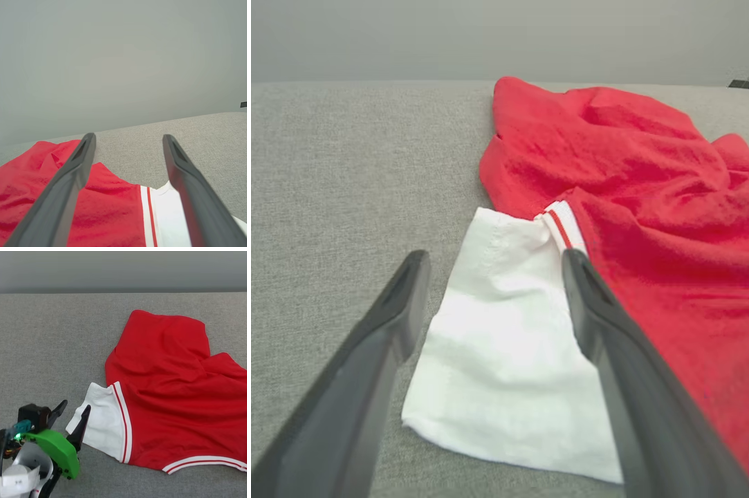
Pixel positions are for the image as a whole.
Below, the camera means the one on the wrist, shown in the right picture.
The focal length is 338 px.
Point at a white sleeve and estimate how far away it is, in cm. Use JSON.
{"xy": [497, 332], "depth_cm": 17.3}
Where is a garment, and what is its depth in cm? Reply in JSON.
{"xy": [696, 229], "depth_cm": 22.0}
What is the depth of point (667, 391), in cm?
6.1
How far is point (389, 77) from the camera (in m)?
0.566
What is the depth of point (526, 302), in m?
0.183
